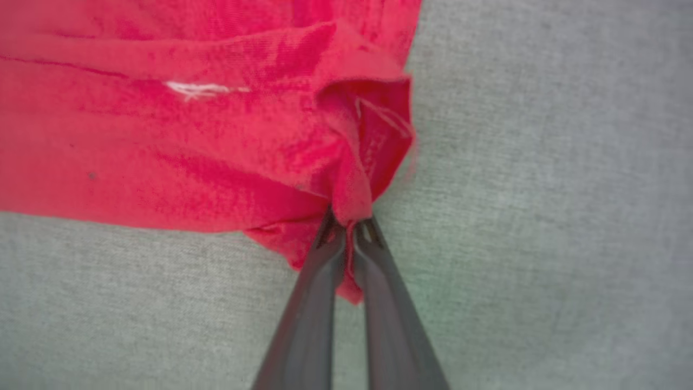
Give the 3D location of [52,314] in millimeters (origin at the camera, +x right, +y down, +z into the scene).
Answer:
(-132, 56, 112)

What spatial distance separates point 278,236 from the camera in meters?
0.099

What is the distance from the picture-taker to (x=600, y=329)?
0.109 m

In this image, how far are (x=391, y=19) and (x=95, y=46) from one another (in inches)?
3.97

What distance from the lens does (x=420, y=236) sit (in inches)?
3.99

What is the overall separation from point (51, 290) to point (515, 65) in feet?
0.687

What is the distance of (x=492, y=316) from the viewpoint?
0.107m

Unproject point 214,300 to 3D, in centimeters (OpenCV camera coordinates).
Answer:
(-5.3, 4.4, 10.7)

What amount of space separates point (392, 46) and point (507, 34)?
0.136 feet

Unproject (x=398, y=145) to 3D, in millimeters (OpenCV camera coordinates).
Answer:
(19, -16, 95)

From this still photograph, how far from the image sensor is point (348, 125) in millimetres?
89

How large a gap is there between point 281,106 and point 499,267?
10.3 centimetres

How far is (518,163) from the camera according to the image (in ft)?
0.319

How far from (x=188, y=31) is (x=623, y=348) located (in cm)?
22.0

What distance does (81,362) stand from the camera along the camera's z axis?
0.117m

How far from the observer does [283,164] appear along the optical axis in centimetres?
9.2

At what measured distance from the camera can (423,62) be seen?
0.301 ft

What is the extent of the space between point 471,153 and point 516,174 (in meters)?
0.020
